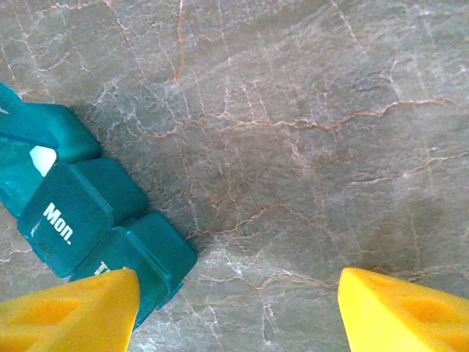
grip width for the teal container seen at (83, 198): 0.03 metres
